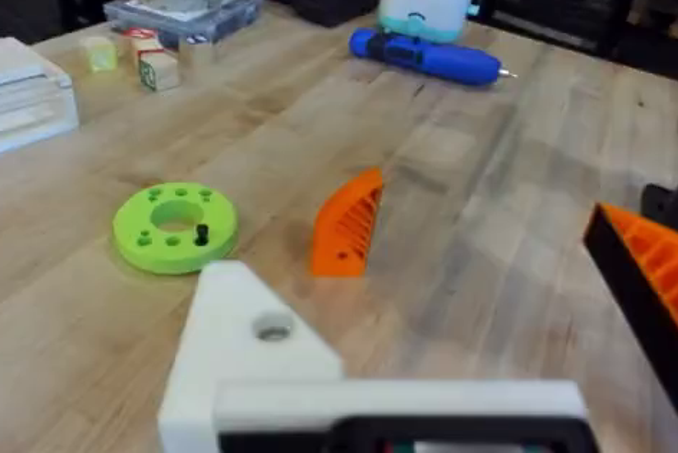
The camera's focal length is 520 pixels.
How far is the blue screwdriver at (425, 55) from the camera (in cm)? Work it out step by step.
True size ≈ 20.3 cm
Edges: (351, 37), (499, 74)
Size in the image = sqrt((499 - 351)^2 + (74 - 37)^2) = 153 px
Depth = focal length * true size / size in the image = 520 * 20.3 / 153 = 69.0 cm
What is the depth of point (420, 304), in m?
0.38
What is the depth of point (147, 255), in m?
0.36
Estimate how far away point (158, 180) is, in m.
0.45
